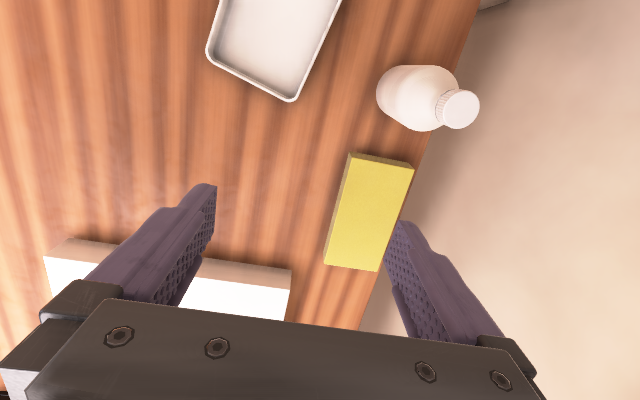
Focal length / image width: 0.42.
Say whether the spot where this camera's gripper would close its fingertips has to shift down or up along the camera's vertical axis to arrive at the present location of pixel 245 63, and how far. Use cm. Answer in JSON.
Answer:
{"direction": "up", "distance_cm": 20.1}

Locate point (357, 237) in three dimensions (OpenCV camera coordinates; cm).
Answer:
(6.3, 6.3, 48.0)

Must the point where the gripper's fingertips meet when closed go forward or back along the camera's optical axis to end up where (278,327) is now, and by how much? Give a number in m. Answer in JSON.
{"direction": "back", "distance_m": 0.091}

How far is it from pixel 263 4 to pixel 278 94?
109mm

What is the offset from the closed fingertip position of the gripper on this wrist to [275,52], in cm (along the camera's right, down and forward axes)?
(-5.3, -21.4, 23.2)

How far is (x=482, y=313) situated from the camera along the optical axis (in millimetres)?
96

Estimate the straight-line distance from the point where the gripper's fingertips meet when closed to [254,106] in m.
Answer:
0.317

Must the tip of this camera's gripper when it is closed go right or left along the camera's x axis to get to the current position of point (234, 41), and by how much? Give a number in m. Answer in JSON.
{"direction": "left", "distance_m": 0.106}

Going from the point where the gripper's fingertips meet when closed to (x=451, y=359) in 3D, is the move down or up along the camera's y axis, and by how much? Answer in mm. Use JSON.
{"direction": "down", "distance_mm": 22}

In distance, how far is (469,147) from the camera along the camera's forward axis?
0.757 metres

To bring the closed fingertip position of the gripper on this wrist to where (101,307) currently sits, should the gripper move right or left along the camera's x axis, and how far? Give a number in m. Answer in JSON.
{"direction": "left", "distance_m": 0.037}

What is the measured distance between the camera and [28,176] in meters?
0.452

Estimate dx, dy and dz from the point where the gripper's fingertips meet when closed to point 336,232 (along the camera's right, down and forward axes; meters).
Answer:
(0.035, 0.041, 0.321)

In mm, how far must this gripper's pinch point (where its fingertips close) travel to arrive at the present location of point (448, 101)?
174

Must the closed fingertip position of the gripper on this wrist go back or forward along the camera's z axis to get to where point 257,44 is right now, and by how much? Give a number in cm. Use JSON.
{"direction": "forward", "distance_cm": 22.7}

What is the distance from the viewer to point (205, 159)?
0.449m

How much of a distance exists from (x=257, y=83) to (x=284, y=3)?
0.339 feet

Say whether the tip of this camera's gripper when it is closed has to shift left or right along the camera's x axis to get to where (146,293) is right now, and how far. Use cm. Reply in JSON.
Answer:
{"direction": "left", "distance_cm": 3.9}

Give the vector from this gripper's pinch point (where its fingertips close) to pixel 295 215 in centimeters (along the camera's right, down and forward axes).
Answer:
(-3.6, 1.3, 34.5)

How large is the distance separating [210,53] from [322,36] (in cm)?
14.7
